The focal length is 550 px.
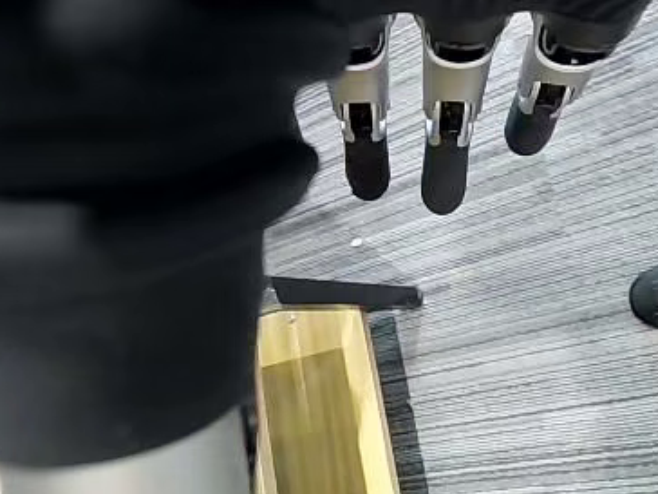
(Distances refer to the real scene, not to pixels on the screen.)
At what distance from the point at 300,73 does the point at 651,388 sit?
562mm

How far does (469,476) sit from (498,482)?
33 mm

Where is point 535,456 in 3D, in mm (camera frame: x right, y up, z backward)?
(216, -220, -557)

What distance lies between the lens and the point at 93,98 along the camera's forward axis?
43 mm

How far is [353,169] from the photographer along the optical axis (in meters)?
0.161

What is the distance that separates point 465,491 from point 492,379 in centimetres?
12.8

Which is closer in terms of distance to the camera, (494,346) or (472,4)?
(472,4)

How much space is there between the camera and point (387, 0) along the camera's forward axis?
70mm

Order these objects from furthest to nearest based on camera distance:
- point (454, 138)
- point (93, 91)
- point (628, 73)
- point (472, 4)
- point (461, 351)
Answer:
1. point (461, 351)
2. point (628, 73)
3. point (454, 138)
4. point (472, 4)
5. point (93, 91)

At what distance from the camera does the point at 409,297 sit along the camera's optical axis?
2.050 feet

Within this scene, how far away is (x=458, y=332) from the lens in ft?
2.019

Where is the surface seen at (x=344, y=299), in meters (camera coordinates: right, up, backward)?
(0.015, -0.051, -0.535)

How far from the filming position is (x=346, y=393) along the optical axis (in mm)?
579

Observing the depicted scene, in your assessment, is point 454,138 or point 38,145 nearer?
point 38,145

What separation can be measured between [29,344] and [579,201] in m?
0.571

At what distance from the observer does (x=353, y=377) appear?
1.900 feet

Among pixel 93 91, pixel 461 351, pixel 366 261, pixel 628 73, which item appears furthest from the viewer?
pixel 366 261

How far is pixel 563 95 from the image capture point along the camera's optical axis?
0.437ft

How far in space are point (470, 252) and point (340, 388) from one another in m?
0.208

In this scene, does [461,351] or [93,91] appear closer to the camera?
[93,91]

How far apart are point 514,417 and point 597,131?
0.317m

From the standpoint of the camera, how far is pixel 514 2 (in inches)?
2.91

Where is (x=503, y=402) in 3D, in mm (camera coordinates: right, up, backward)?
(189, -170, -581)
